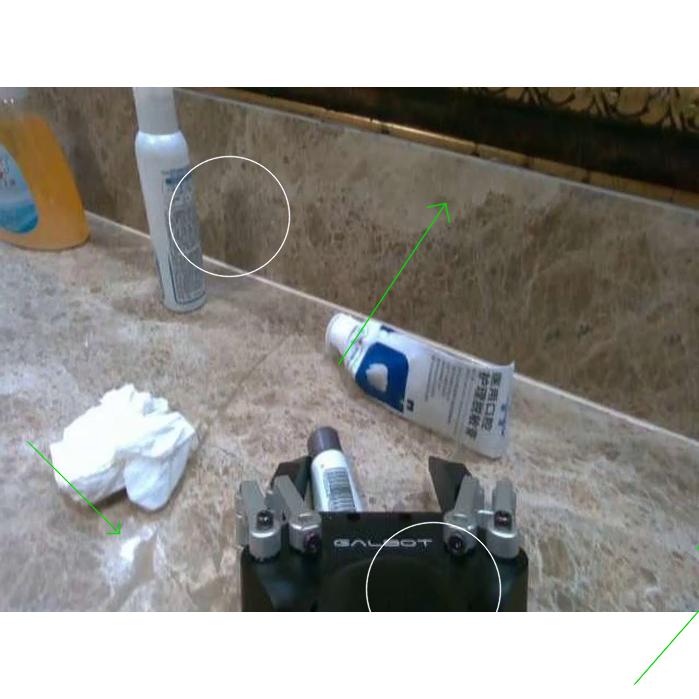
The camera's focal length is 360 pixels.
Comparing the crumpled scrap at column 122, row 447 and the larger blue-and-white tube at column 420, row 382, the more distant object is the larger blue-and-white tube.
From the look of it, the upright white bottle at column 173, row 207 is 11.1 inches from the camera.
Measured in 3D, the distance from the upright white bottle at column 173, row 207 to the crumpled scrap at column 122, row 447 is 6.0 inches.
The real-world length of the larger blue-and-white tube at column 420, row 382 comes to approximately 4.7 inches.
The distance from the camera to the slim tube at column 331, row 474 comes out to 7.5 inches.
